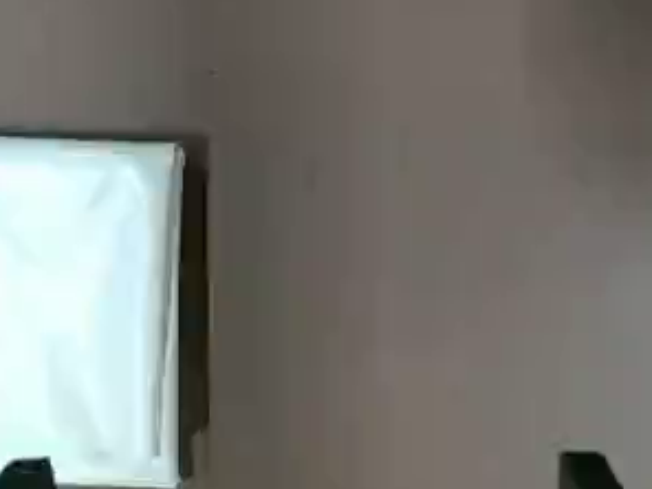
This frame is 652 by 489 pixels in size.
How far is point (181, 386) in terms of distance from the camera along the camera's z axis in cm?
61.3

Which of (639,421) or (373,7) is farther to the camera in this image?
(639,421)

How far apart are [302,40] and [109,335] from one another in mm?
240

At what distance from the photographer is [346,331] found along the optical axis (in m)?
0.600

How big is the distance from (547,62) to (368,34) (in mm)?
122

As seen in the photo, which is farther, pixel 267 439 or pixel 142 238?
pixel 267 439

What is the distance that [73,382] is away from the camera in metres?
0.604

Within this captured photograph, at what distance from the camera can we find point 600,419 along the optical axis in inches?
23.63

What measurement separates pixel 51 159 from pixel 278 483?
274 millimetres

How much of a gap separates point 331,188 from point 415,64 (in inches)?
3.99

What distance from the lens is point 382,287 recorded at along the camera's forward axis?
593 millimetres

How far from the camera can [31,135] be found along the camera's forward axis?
590 millimetres

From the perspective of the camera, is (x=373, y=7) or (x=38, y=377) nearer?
(x=373, y=7)

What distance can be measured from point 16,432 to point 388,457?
25.9 cm

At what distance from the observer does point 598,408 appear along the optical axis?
1.965ft

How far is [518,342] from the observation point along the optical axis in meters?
0.594

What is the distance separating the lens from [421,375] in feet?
1.973

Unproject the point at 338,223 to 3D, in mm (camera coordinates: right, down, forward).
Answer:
(9, -15, 587)

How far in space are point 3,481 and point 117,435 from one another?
0.489m

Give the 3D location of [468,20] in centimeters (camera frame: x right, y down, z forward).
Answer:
(9.6, -15.1, 55.9)

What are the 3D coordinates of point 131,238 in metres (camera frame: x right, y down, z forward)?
(-0.130, -0.005, 0.579)
